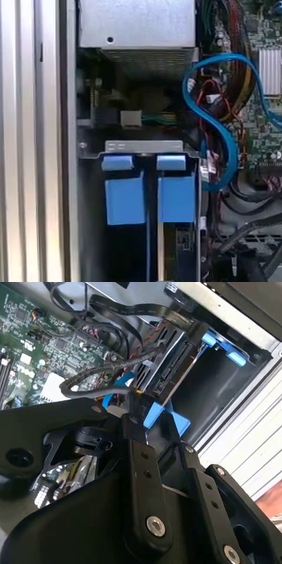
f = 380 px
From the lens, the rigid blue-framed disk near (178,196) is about 21.2 cm away.
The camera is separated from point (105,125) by 23.7 cm.
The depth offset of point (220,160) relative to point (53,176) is -8.9 cm.
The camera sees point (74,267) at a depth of 20.7 cm.
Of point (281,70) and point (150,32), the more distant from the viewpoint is point (281,70).
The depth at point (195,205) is 21.3 cm.
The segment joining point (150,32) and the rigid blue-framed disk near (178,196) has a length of 9.2 cm.
